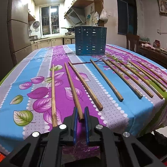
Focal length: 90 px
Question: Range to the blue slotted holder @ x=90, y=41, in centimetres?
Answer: The depth is 37.1 centimetres.

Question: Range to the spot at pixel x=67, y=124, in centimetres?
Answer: The depth is 8.0 centimetres.

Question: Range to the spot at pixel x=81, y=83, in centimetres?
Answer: The depth is 20.2 centimetres.

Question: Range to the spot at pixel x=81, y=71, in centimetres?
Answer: The depth is 25.4 centimetres.

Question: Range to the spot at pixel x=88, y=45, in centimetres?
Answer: The depth is 38.3 centimetres.

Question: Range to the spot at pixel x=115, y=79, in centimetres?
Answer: The depth is 21.9 centimetres.

